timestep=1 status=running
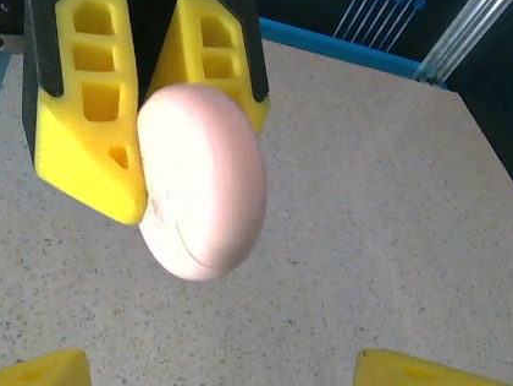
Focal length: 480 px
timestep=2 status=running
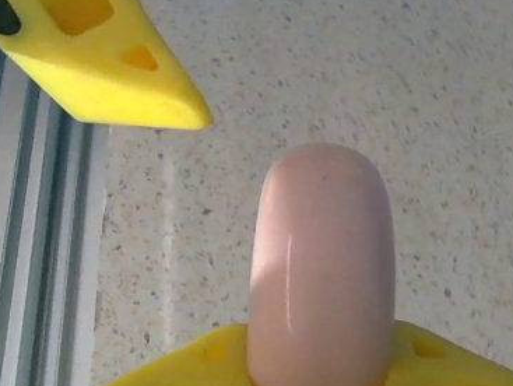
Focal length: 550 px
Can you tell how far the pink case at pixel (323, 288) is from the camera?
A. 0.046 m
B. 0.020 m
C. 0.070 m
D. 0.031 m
C. 0.070 m
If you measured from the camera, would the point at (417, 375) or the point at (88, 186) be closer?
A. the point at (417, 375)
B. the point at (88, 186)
A. the point at (417, 375)
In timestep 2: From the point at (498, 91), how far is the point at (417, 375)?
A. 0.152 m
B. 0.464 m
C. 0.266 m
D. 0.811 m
C. 0.266 m
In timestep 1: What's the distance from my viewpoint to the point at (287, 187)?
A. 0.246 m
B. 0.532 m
B. 0.532 m
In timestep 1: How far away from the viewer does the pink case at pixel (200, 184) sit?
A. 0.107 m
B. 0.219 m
A. 0.107 m
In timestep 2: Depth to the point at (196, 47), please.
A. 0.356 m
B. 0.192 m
A. 0.356 m
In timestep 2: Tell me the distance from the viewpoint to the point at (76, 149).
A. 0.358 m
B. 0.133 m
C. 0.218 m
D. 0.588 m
A. 0.358 m
